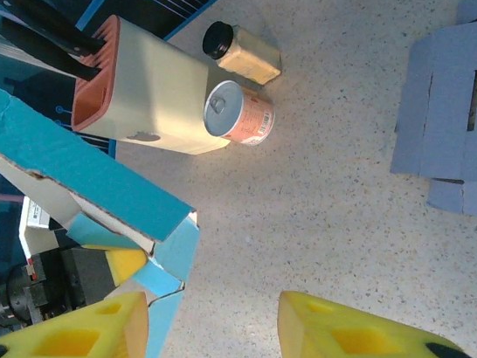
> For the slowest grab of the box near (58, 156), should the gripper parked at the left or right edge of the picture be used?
right
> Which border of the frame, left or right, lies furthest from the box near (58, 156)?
right
